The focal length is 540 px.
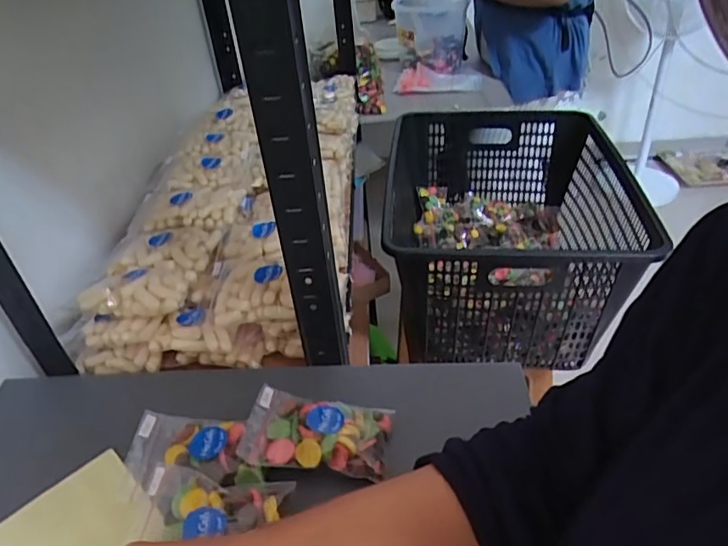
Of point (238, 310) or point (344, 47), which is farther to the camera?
point (344, 47)

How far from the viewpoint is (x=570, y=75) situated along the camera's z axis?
151.2 cm

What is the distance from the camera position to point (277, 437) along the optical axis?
417 mm

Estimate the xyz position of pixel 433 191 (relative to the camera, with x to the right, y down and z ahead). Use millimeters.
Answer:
(171, -203, 1338)

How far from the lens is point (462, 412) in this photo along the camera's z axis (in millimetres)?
496

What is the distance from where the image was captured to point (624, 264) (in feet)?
2.593

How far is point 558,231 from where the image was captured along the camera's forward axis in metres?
1.301

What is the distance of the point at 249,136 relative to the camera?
86.5 cm

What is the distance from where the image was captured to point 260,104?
363mm

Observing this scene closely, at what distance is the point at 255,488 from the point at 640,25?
2.292 metres

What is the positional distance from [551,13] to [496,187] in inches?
20.38

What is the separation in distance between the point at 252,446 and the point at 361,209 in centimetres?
106.6

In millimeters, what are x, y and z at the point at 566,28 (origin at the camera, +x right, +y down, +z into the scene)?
(541, -654, 1443)

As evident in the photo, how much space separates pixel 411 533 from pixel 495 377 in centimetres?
22.4

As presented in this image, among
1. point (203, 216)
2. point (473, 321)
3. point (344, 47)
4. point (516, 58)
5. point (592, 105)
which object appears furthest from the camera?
point (592, 105)

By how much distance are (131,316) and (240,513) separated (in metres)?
0.260

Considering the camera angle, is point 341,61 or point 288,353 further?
point 341,61

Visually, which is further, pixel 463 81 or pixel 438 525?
pixel 463 81

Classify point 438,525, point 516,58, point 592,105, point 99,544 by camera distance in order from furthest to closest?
point 592,105 → point 516,58 → point 99,544 → point 438,525

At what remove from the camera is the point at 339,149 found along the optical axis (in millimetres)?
816

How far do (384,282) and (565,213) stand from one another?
471 millimetres

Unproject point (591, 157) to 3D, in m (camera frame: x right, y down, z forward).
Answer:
(0.488, -0.248, 1.158)

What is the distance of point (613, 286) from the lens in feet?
2.755
